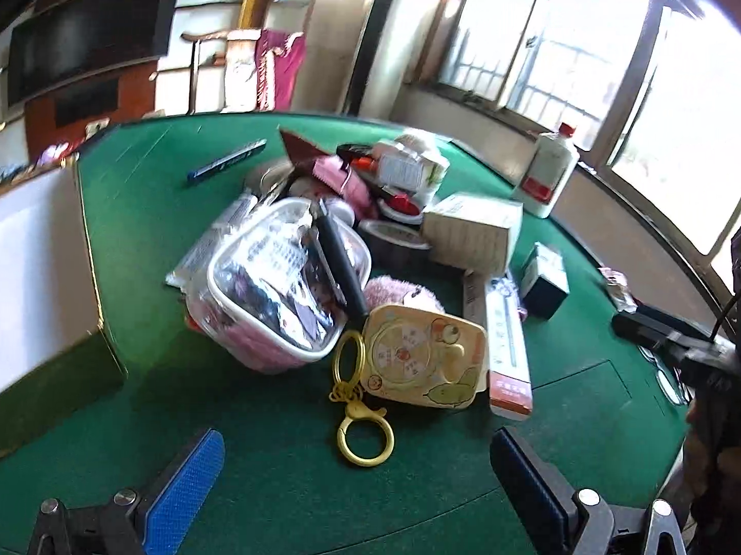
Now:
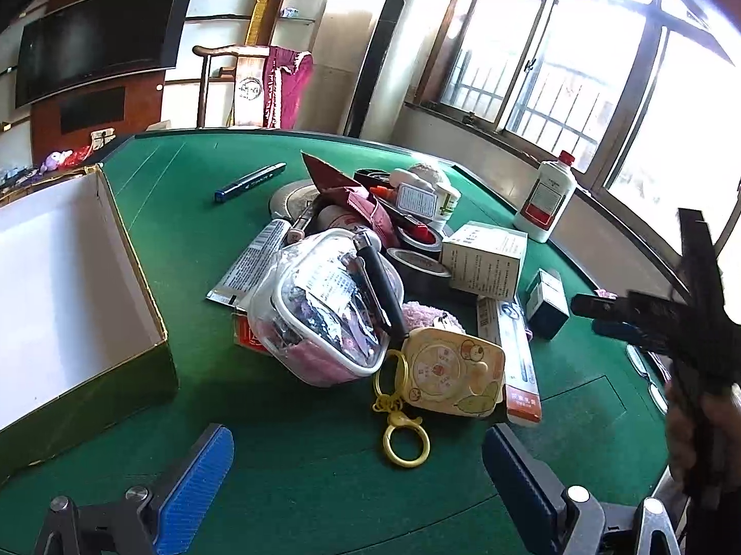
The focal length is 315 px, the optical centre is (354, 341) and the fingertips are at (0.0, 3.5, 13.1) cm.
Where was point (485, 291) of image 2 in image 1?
[472, 265]
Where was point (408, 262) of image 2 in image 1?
[382, 235]
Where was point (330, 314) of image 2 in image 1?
[271, 292]
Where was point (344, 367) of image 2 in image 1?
[284, 351]
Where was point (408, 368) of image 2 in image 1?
[367, 351]
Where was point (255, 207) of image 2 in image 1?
[228, 186]
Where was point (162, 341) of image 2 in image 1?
[97, 327]
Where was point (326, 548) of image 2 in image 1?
[281, 551]
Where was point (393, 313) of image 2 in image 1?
[350, 289]
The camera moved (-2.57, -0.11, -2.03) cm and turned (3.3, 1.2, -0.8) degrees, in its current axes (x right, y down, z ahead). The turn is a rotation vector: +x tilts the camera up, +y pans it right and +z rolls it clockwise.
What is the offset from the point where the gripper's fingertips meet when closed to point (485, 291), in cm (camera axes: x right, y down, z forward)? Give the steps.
Same point in image 1: (472, 265)
Lens distortion: too large to triangulate
Depth by eye ≈ 24.8 cm
Right of the camera ≈ 11.1 cm
Down from the camera ≈ -4.2 cm
From the fingertips = (right, down, depth) - fingertips = (11.1, -4.2, 24.8) - (0.0, 3.5, 13.1) = (11.1, -7.7, 11.7) cm
Between the fingers? no
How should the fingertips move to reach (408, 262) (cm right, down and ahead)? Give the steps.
Same point in image 1: (382, 235)
Lens distortion: small
Without the rotation = (382, 235) rotated by (-3.3, -1.2, 0.8) degrees = (376, 255)
Parallax in x = 376 - 408 = -32 px
Pixels from centre = 376 - 354 = 22 px
Depth = (focal length · move right - pixels from centre · move ahead) / parallax = (315 · (-2.57) - 22 · (-2.03)) / (-32) = (-809.55 - (-44.66)) / (-32) = -764.89 / (-32) = 23.9 cm
Right of the camera ≈ 4.3 cm
Down from the camera ≈ -6.2 cm
From the fingertips = (right, down, depth) - fingertips = (4.3, -6.2, 23.9) - (0.0, 3.5, 13.1) = (4.3, -9.7, 10.8) cm
Between the fingers? no
